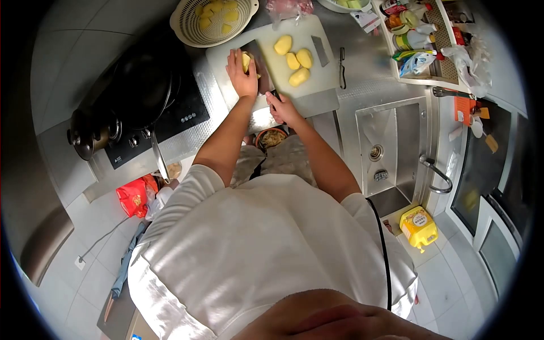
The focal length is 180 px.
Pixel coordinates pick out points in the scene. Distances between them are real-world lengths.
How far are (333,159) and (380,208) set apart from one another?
92.0 centimetres

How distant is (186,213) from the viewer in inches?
9.84

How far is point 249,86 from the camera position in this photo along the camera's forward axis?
49.6 centimetres

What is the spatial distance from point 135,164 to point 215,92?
1.932 ft

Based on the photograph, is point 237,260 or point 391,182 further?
point 391,182

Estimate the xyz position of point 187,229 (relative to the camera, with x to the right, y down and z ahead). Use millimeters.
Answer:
(-116, 93, 228)

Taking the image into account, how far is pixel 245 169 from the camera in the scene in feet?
2.102

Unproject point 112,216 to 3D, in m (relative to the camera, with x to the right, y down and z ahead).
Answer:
(-1.246, 0.408, 0.964)

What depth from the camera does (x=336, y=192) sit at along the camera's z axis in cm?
38.7

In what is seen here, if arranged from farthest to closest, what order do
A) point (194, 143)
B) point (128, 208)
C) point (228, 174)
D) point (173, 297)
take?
point (128, 208) → point (194, 143) → point (228, 174) → point (173, 297)

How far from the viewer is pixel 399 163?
0.840 m

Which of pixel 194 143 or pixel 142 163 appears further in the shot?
pixel 142 163

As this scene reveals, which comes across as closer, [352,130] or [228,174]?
[228,174]

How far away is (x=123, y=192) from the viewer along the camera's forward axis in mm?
1121

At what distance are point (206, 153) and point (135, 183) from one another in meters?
1.285

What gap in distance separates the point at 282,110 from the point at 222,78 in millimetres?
249

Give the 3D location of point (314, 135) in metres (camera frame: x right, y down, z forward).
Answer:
(0.142, -0.091, 0.486)

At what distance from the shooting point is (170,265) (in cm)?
17.5

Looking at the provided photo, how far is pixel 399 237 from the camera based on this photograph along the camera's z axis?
821mm

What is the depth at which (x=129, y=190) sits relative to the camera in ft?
3.862

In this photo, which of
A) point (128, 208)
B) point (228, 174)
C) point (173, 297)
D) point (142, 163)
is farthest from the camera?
point (128, 208)

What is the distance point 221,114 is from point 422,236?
3.899ft

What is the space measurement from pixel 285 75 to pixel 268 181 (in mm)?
359
